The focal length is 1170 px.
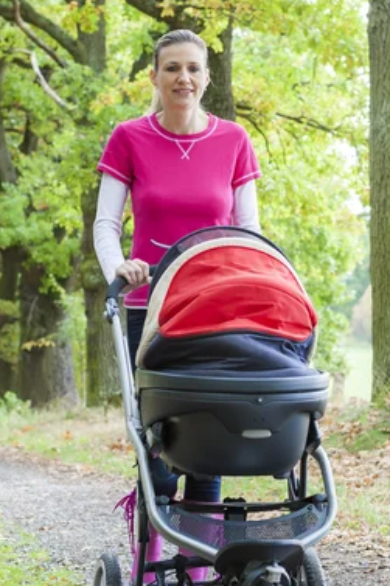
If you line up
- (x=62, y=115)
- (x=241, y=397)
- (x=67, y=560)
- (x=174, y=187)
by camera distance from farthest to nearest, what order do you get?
(x=62, y=115)
(x=67, y=560)
(x=174, y=187)
(x=241, y=397)

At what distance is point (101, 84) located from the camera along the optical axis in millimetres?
17399

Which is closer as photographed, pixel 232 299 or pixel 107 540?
pixel 232 299

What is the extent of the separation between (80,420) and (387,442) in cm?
902

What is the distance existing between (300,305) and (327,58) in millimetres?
14215

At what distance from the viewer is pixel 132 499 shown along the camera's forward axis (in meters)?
4.71

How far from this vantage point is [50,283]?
81.0 ft

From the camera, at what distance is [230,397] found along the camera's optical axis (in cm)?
354

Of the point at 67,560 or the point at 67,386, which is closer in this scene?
the point at 67,560

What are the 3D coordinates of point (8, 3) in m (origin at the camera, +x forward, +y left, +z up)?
(20.28, 3.22, 4.99)

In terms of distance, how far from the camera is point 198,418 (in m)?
3.63

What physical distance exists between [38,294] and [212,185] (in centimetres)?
2089

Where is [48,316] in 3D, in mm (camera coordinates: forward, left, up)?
(24703, 3052, -485)

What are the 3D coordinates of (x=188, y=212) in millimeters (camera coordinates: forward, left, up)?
(4322, 23, 298)

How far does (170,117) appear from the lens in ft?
14.4

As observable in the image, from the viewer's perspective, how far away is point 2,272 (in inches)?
1071

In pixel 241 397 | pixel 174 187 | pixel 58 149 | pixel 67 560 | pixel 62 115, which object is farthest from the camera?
pixel 62 115

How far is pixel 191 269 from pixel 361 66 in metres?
14.2

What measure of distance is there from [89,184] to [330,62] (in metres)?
4.13

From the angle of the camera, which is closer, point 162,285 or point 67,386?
point 162,285

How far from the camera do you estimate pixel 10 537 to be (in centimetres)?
738

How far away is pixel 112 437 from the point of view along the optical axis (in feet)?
46.3

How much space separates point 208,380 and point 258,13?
11918 mm
